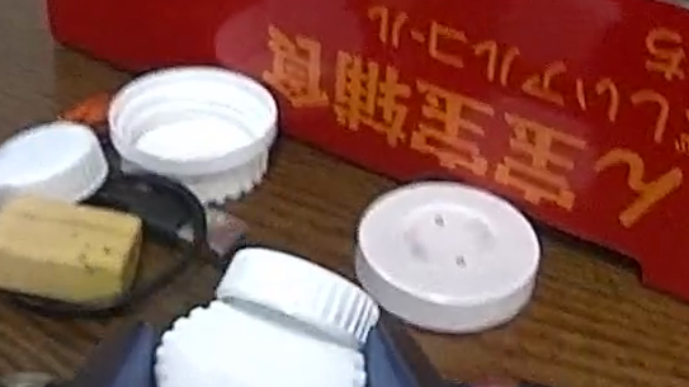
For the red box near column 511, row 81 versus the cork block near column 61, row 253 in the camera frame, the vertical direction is up.
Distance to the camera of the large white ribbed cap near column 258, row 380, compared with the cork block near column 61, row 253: closer.
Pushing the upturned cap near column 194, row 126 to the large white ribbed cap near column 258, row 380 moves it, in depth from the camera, closer
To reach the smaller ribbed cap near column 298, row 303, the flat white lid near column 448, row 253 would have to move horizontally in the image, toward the left.
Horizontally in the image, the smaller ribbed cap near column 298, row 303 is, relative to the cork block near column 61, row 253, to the right.
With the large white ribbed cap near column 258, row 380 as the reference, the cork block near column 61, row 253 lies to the left in the picture.
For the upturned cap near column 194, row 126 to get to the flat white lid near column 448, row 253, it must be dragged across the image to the right.
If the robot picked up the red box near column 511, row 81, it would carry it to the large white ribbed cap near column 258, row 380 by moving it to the left in the frame.
